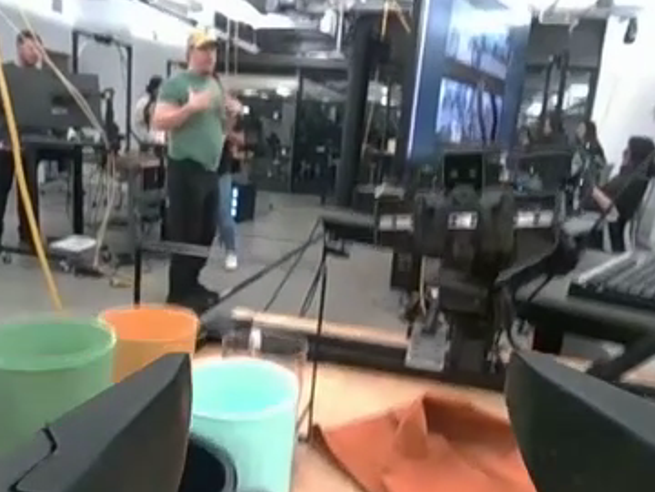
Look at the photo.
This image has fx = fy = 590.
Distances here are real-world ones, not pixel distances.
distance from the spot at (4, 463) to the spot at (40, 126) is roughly 4.85 metres
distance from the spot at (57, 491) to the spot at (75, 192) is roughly 4.98 metres
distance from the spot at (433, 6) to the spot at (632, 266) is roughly 0.64 metres
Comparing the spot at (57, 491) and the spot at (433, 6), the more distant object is the spot at (433, 6).
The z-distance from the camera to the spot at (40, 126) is 4.33 metres.
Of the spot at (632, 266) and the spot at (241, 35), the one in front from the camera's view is the spot at (632, 266).
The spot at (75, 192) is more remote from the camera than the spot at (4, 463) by 4.54 metres.
